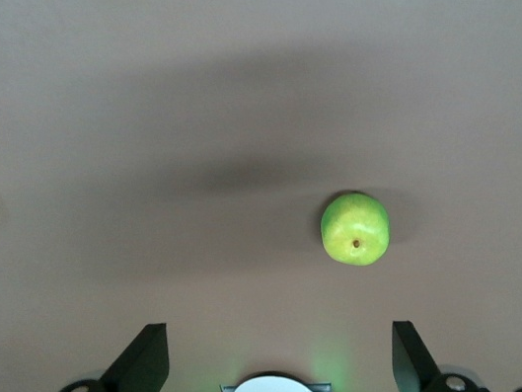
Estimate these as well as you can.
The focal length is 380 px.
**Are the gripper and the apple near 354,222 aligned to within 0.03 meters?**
no

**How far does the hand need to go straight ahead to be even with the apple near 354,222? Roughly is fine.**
approx. 0.26 meters

